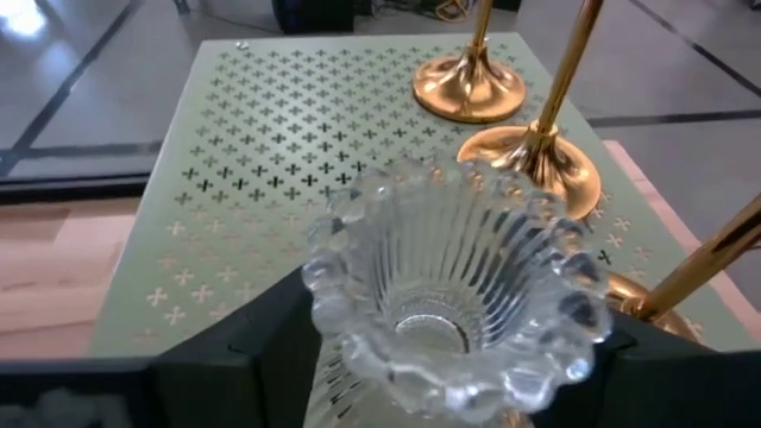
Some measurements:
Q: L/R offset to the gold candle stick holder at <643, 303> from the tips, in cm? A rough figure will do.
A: 7 cm to the right or so.
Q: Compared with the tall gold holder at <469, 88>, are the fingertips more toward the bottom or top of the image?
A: The fingertips are nearer the bottom of the image than the tall gold holder at <469, 88>.
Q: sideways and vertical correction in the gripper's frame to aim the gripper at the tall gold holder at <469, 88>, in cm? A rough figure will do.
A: You'd move 4 cm to the right and 4 cm up.
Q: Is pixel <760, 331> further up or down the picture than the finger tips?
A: In the picture, pixel <760, 331> appears further down.
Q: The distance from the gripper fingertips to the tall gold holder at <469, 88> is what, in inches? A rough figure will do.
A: Approximately 6 in.
